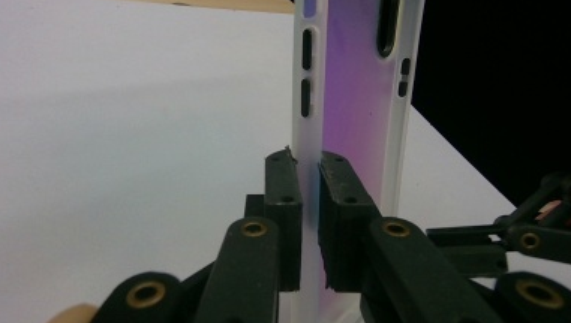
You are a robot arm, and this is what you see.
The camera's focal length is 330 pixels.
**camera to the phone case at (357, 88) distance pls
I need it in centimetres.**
16.7 cm

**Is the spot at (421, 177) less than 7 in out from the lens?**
nope

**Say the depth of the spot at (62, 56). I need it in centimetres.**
23.2 cm

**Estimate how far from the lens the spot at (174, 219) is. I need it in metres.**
0.199 m

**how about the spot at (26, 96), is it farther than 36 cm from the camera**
nope

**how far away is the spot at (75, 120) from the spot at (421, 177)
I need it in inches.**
13.5 in

